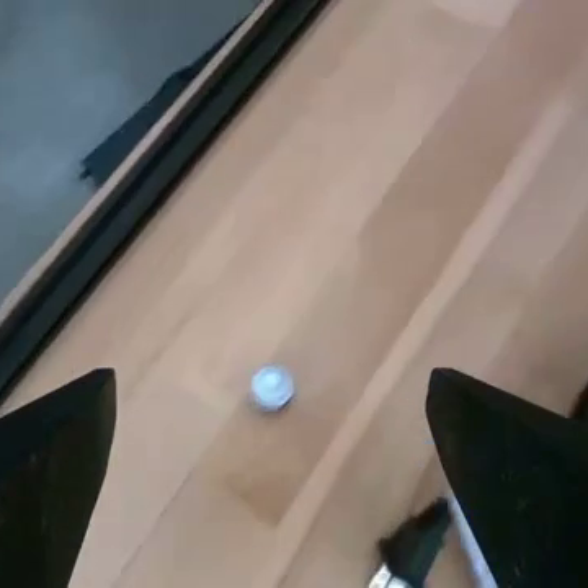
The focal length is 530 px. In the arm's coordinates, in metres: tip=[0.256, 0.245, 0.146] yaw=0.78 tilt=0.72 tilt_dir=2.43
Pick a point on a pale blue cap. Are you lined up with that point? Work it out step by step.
Pale blue cap: pixel (271, 387)
Where the gripper would land if lowered straight down: (276, 455)
Offset right in the image ≈ -0.002 m
Offset up in the image ≈ 0.026 m
Image right, in the arm's axes = (cos(yaw), sin(yaw)) = (cos(0.78), sin(0.78)) = (0.711, 0.703)
Image up, in the arm's axes = (-sin(yaw), cos(yaw)) = (-0.703, 0.711)
Move = offset right × image right + offset up × image up = -0.002 × (0.711, 0.703) + 0.026 × (-0.703, 0.711) = (-0.020, 0.017) m
New position = tip + move = (0.256, 0.245) + (-0.020, 0.017) = (0.236, 0.262) m
Length of the move = √((-0.020)² + 0.017²) = 0.026 m
Lined up (within 0.02 m)? 0.026 ≥ 0.02, so no
